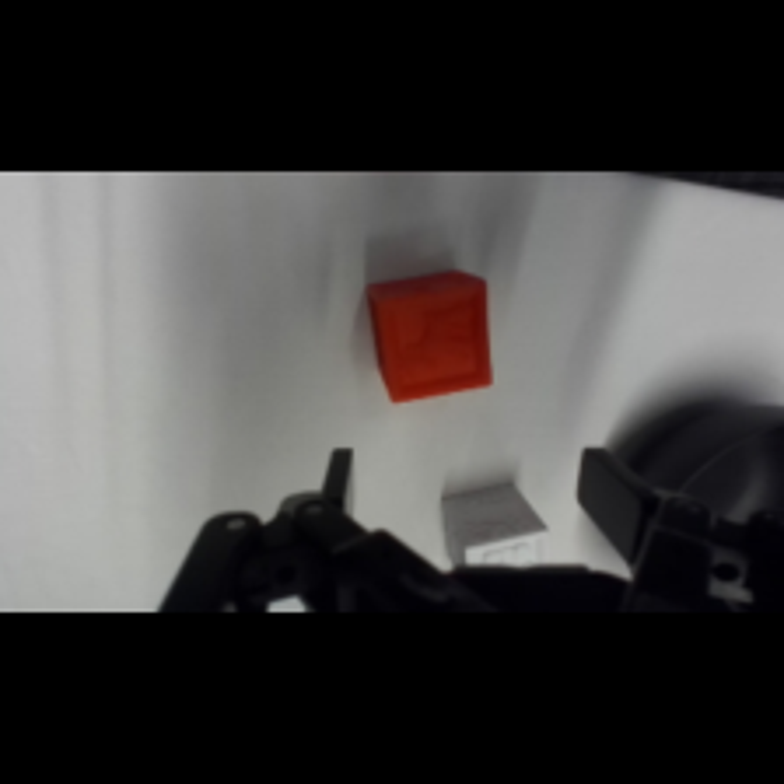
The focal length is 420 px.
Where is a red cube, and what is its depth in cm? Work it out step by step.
Location: (432, 334)
Endpoints: (376, 345), (486, 327)
Size in the image = √((486 - 376)² + (345 - 327)²) = 111 px
True size ≈ 5.6 cm
Depth = focal length × true size / size in the image = 420 × 5.6 / 111 = 21.2 cm
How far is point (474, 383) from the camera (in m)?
0.222
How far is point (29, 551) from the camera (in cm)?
27.5
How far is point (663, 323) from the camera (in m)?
0.279
